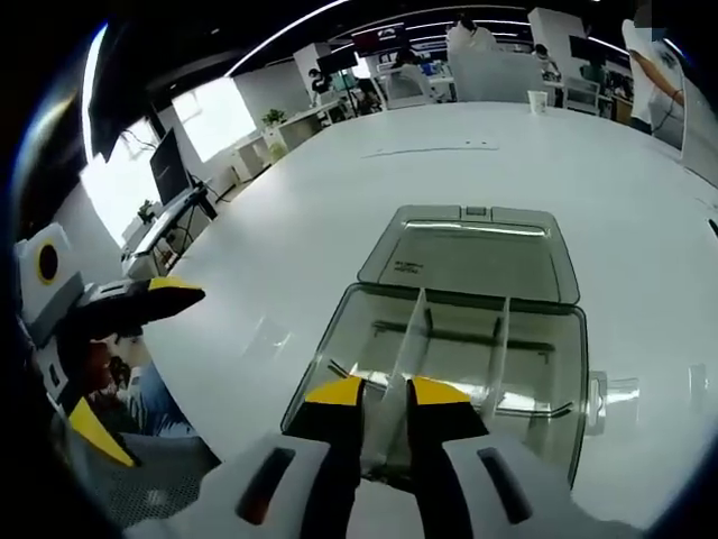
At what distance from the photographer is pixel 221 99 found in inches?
123.06

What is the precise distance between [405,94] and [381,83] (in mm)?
257

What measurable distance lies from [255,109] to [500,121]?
221.34 inches

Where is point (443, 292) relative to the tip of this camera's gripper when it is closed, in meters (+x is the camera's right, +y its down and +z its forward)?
(0.031, -0.042, 0.020)

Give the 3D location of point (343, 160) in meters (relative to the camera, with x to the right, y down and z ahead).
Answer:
(-0.083, -0.273, 0.525)

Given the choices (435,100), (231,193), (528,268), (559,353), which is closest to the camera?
(559,353)

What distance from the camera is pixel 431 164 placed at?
37.5cm

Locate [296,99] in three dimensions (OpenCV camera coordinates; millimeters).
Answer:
(-2086, -4438, 4595)

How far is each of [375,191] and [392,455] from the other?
0.343m

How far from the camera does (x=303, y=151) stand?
30.11 inches

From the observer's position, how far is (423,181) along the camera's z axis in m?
0.340

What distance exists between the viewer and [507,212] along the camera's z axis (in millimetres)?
204

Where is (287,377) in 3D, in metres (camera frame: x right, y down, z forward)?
(-0.080, 0.093, 0.183)

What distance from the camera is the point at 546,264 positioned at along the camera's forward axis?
0.154 meters

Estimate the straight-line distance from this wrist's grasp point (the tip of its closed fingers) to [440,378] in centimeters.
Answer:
4.4

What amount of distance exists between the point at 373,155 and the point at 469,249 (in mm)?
395

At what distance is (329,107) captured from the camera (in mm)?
3171

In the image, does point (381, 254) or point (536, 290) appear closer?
point (536, 290)

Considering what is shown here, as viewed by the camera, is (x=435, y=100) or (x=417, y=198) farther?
(x=435, y=100)

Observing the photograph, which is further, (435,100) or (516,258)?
(435,100)

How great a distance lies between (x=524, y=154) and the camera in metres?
0.332

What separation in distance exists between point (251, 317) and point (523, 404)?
280 millimetres

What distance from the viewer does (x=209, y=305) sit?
0.292 metres

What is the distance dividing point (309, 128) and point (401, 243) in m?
4.417

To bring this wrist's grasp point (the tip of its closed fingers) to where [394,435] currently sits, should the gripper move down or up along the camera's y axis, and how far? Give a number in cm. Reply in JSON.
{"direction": "down", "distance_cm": 5.2}

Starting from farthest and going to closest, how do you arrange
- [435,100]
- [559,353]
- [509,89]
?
[435,100]
[509,89]
[559,353]

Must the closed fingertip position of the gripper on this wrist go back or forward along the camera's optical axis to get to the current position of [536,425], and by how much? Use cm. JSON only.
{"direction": "back", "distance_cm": 2.4}
